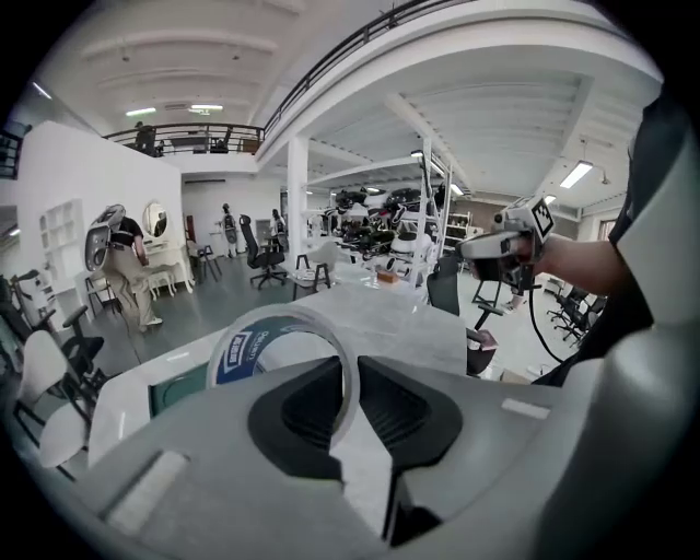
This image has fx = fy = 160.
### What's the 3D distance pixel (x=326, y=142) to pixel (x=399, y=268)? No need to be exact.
Looks like 334 cm.

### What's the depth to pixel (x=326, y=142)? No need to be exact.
Estimated at 294 cm.

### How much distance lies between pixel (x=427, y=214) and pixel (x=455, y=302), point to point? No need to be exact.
Estimated: 95 cm.

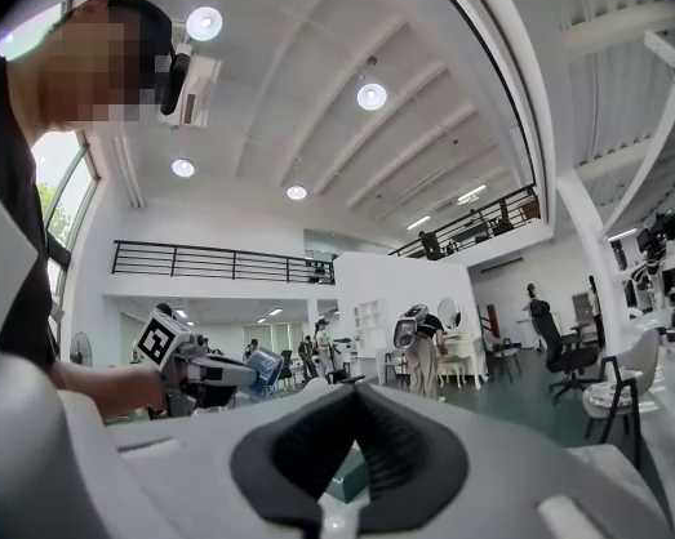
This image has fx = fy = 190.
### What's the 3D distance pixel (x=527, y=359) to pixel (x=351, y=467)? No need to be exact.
Looks like 493 cm.

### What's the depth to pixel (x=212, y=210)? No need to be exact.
Estimated at 551 cm.

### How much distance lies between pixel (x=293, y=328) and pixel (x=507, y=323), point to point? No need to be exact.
Estimated: 818 cm.

